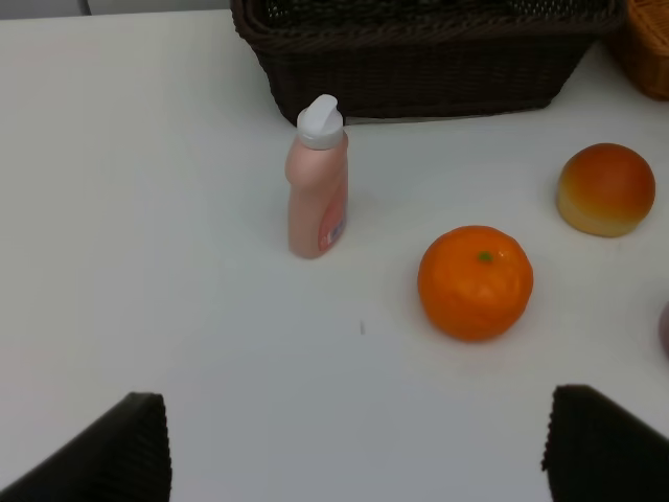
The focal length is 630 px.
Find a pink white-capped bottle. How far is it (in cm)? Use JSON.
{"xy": [318, 183], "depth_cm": 39.6}
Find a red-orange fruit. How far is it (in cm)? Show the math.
Pixel: (606, 188)
Edge pixels: (597, 236), (615, 144)
Size in pixels = √((615 − 597)² + (236 − 144)²) = 94 px
True size ≈ 6.6 cm
Depth = focal length × true size / size in pixels = 630 × 6.6 / 94 = 44.2 cm
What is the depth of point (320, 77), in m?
0.486
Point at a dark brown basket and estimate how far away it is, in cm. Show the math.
Pixel: (418, 63)
Edge pixels: (258, 61), (579, 61)
Size in pixels = 579 − 258 = 321 px
True size ≈ 24.9 cm
Depth = focal length × true size / size in pixels = 630 × 24.9 / 321 = 48.9 cm
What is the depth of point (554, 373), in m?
0.402
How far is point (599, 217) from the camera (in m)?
0.454
